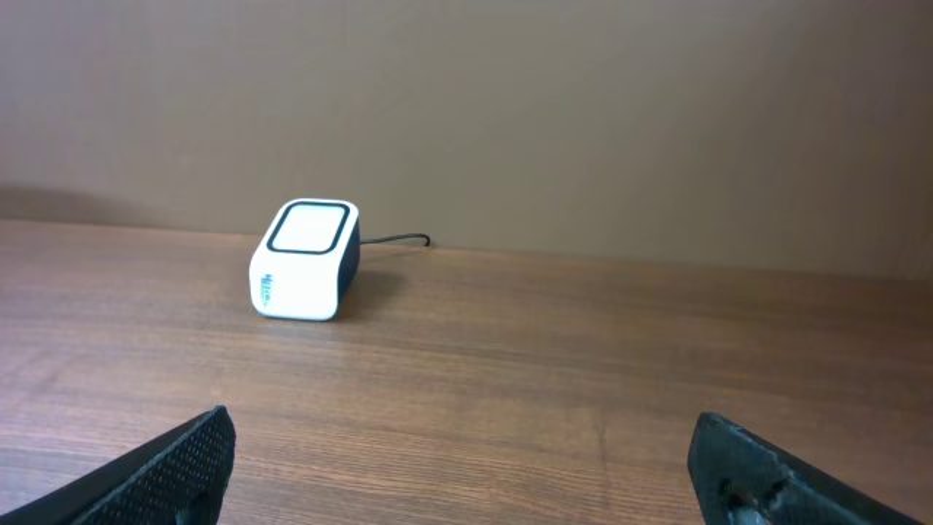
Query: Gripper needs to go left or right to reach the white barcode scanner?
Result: left
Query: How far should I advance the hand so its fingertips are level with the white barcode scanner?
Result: 0.343 m
